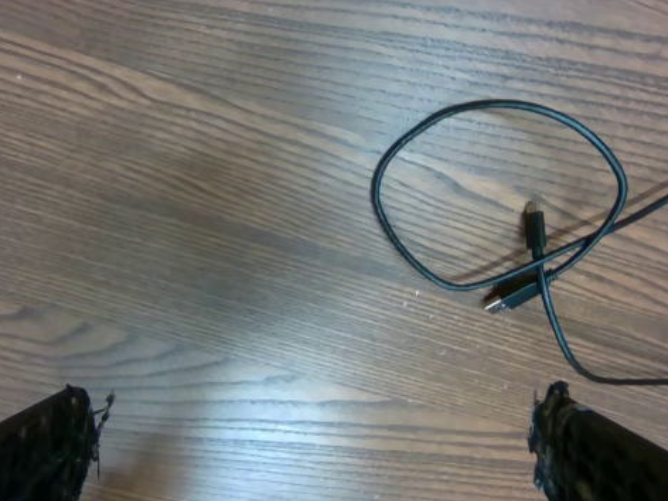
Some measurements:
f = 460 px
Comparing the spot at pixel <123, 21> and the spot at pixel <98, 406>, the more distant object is the spot at pixel <98, 406>.
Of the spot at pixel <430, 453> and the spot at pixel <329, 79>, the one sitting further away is the spot at pixel <430, 453>.
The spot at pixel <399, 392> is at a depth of 0.32m.
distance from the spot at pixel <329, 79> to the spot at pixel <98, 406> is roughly 0.27m
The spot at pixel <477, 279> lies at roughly 0.31m from the camera.
